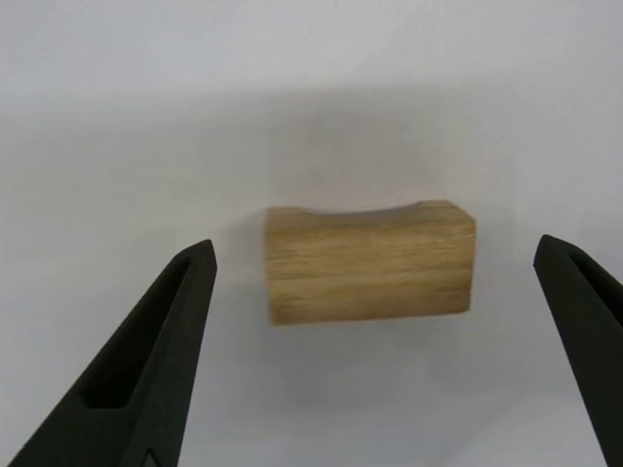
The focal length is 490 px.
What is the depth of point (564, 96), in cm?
14.9
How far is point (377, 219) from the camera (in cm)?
14.0
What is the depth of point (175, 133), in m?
0.14
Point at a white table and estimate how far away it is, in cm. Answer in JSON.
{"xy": [8, 149], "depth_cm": 13.9}
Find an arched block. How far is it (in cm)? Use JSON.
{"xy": [369, 263], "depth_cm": 12.7}
